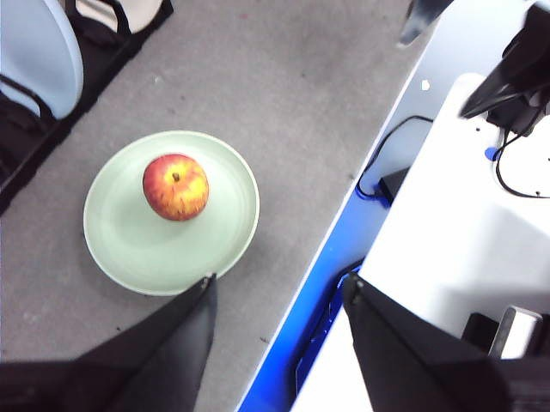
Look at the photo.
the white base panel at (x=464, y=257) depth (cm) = 45.1
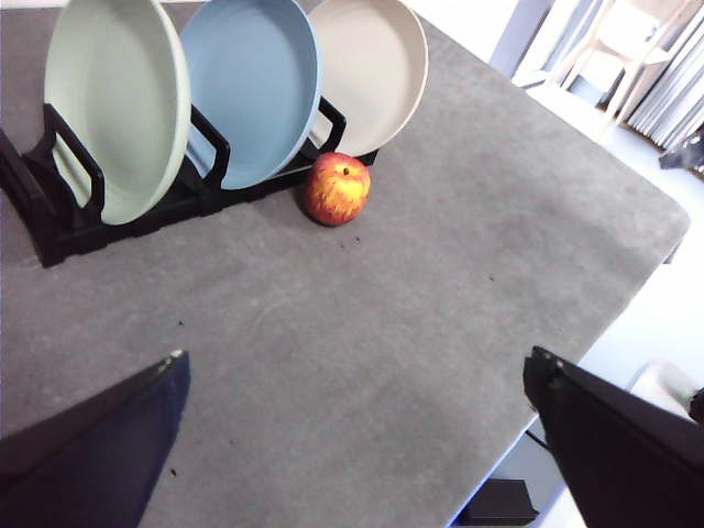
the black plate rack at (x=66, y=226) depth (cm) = 42.5
